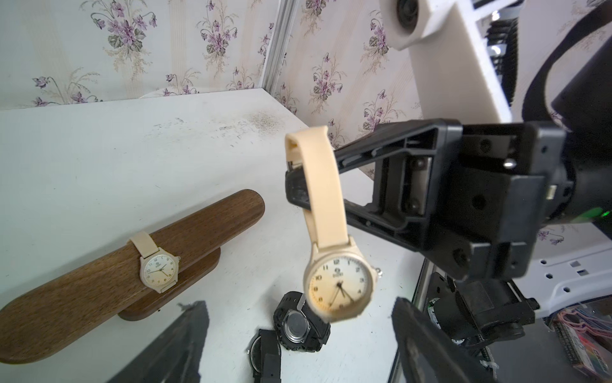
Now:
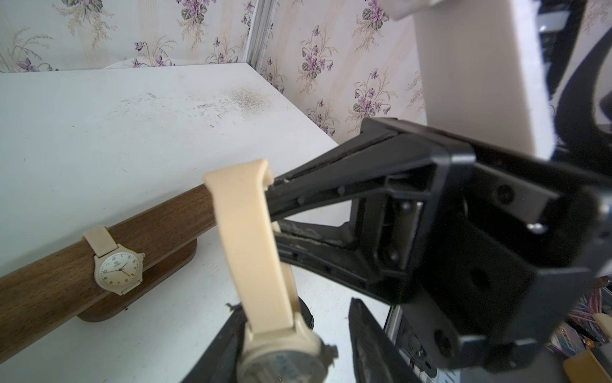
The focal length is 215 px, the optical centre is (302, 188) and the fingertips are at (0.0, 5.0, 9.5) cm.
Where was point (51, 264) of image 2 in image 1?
[106, 263]
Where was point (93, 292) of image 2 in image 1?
[138, 289]
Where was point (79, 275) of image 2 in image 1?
[127, 273]
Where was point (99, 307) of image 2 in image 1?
[138, 306]
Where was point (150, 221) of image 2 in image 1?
[184, 228]
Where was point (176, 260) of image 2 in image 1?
[203, 266]
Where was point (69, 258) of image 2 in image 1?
[119, 258]
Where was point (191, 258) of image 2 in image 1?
[215, 265]
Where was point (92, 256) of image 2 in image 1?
[138, 257]
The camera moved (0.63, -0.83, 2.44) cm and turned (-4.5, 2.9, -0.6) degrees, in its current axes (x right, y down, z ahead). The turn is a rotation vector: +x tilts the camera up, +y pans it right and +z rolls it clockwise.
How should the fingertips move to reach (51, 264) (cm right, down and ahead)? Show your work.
Match in image 1: (106, 263)
Lens distortion: small
Without the rotation = (106, 263) rotated by (4.5, -2.9, 0.6) degrees = (90, 246)
Shift in x = 90 - 51 = 39 px
Pixels from centre = 90 - 302 = -212 px
Depth = (focal length × move right - pixels from centre × move ahead) / shift = (215 × 0.63 - (-212) × 2.44) / 39 = (135.45 - (-517.28)) / 39 = 652.73 / 39 = 16.7 cm
Right of the camera ≈ -19.5 cm
Down from the camera ≈ 5.5 cm
From the fingertips = (right, down, depth) - fingertips = (-19.5, 5.5, 16.7) - (0.0, 5.0, 9.5) = (-19.5, 0.5, 7.2) cm
Between the fingers? no
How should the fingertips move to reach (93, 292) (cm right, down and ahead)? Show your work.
Match in image 1: (138, 289)
Lens distortion: small
Without the rotation = (138, 289) rotated by (4.5, -2.9, 0.6) degrees = (125, 271)
Shift in x = 125 - 93 = 32 px
Pixels from centre = 125 - 302 = -177 px
Depth = (focal length × move right - pixels from centre × move ahead) / shift = (215 × 0.63 - (-177) × 2.44) / 32 = (135.45 - (-431.88)) / 32 = 567.33 / 32 = 17.7 cm
Right of the camera ≈ -17.3 cm
Down from the camera ≈ 8.0 cm
From the fingertips = (right, down, depth) - fingertips = (-17.3, 8.0, 17.7) - (0.0, 5.0, 9.5) = (-17.3, 3.0, 8.2) cm
Between the fingers? no
